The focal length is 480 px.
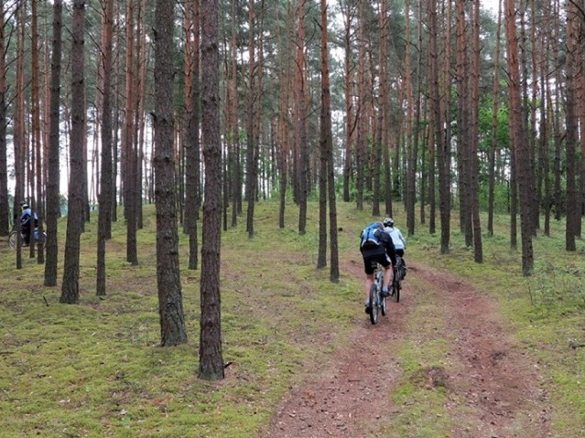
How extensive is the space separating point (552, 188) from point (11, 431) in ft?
116

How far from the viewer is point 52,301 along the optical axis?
31.1 feet

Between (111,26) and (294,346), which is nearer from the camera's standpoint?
(294,346)

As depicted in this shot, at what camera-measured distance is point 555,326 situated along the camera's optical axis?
323 inches

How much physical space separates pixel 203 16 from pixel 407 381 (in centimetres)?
533

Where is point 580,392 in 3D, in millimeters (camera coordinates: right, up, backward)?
(3399, -2053, -5746)

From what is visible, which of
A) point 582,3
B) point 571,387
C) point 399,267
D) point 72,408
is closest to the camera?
point 72,408

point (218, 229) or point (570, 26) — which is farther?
point (570, 26)

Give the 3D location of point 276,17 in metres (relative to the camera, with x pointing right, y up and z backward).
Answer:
(-0.93, 11.28, -26.61)

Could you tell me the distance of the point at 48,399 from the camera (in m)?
5.19

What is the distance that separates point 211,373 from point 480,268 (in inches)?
431

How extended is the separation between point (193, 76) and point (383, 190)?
21.2 m

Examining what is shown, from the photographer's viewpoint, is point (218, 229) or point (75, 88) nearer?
point (218, 229)

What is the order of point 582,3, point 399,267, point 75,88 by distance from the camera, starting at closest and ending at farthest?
point 75,88, point 399,267, point 582,3

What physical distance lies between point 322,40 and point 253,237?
32.3 feet

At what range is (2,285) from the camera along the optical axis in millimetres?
10983

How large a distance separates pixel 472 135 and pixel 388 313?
8690mm

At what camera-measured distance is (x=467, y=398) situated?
5.90 m

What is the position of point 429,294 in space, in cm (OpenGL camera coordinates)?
(342, -190, -1201)

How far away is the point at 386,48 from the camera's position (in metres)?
26.1

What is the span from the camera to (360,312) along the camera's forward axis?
1019cm

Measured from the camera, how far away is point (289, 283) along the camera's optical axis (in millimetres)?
12834

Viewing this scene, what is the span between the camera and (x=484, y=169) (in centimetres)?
3851
